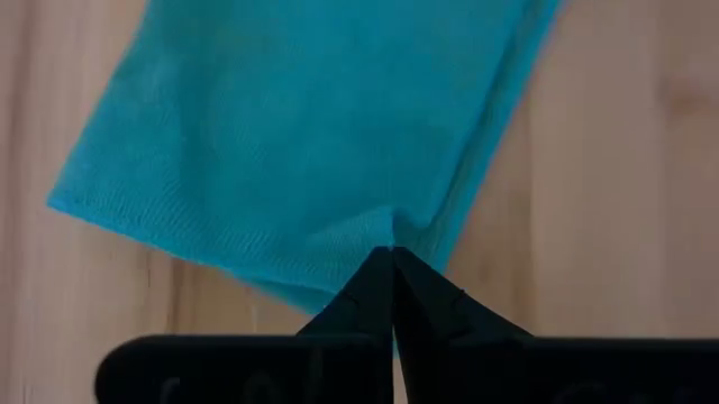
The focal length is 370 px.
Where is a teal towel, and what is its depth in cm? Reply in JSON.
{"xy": [288, 141], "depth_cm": 13.9}
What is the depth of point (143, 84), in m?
0.142
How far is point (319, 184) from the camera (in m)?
0.138
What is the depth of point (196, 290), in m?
0.141
